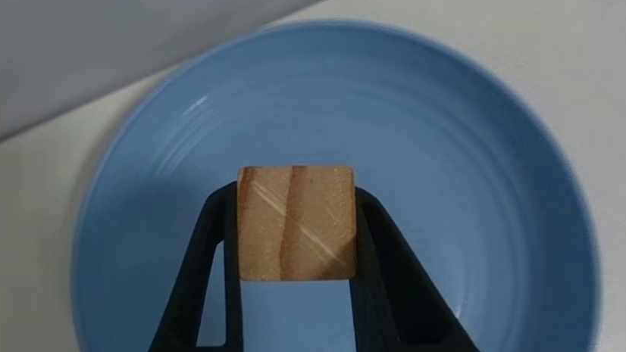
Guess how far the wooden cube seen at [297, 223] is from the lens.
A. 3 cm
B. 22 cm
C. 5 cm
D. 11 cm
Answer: D
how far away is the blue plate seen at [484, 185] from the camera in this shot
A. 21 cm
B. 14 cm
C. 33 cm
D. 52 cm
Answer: A
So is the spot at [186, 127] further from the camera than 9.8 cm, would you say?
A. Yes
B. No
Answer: A
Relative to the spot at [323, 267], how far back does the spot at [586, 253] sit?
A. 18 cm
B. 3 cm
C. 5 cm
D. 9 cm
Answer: D
